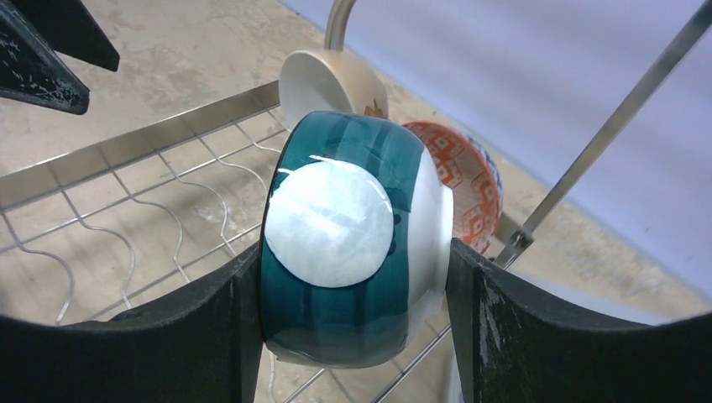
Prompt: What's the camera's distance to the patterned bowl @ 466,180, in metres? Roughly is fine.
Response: The estimated depth of the patterned bowl @ 466,180 from the camera is 0.30 metres.

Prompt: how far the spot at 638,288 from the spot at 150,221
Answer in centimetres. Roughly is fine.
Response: distance from the spot at 638,288 to the spot at 150,221 is roughly 49 centimetres

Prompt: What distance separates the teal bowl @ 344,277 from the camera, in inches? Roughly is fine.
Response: The teal bowl @ 344,277 appears at a camera distance of 5 inches.

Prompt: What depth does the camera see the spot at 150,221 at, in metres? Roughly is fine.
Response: The spot at 150,221 has a depth from the camera of 0.34 metres.

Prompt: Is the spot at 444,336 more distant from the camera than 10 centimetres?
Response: yes

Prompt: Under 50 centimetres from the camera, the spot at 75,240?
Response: yes

